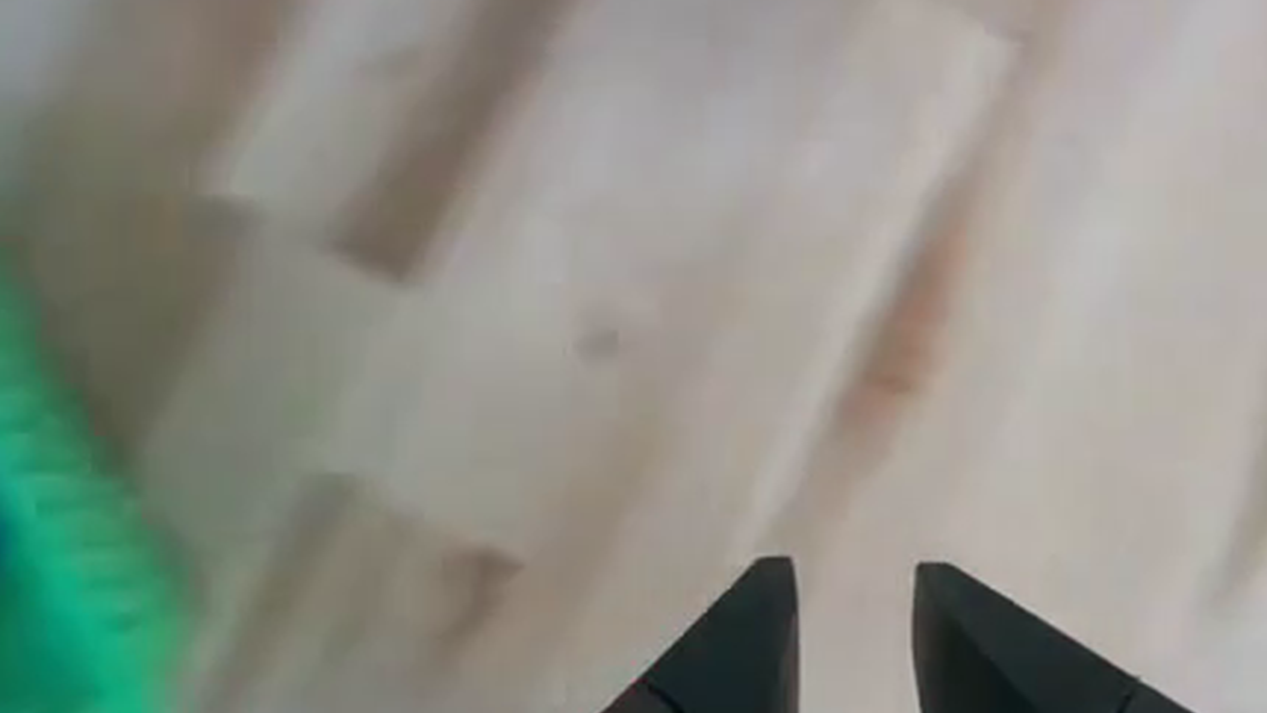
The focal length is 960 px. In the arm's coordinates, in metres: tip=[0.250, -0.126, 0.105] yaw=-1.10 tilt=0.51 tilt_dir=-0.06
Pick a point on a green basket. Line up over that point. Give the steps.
Green basket: at (36, 667)
Spot straight below the gripper: (687, 571)
Gap right in the picture: about -0.122 m
Gap up in the picture: about -0.017 m
Picture right, in the arm's axes = (cos(yaw), sin(yaw)) = (cos(-1.10), sin(-1.10)) = (0.454, -0.891)
Picture up, in the arm's axes = (-sin(yaw), cos(yaw)) = (0.891, 0.454)
Move = gap right * picture right + gap up * picture up = -0.122 * (0.454, -0.891) + (-0.017) * (0.891, 0.454) = (-0.071, 0.101) m
New position = tip + move = (0.250, -0.126) + (-0.071, 0.101) = (0.179, -0.025) m
Distance to move = sqrt((-0.071)^2 + 0.101^2) = 0.123 m
Lined up before the move (within 0.02 m)? 0.123 >= 0.02, so no
